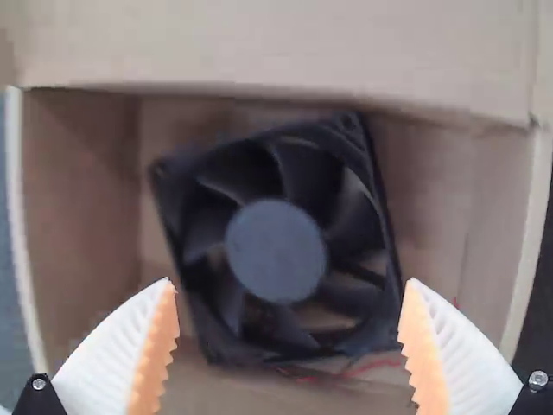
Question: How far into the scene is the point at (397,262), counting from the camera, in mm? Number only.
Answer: 195

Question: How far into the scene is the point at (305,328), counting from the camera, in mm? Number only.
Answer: 206

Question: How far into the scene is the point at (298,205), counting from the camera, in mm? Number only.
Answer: 185

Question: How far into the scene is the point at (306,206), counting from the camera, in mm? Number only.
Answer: 186

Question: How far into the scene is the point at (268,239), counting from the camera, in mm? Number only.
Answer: 190

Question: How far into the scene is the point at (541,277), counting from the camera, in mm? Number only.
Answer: 188

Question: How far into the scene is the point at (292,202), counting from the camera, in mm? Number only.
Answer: 185

